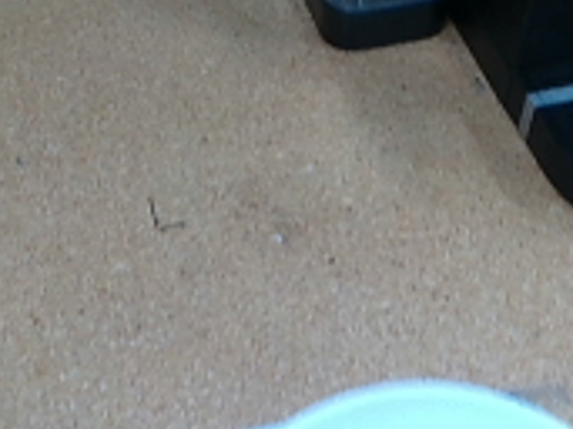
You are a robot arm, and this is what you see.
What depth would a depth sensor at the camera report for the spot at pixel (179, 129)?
approx. 21.3 inches

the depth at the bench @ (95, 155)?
approx. 20.9 inches

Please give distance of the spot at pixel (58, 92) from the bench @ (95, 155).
approx. 2.0 inches

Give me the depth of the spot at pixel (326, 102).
approx. 21.9 inches

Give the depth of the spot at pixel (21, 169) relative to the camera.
approx. 20.6 inches

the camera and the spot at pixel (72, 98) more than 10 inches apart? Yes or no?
yes

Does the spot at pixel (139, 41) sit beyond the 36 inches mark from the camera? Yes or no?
no

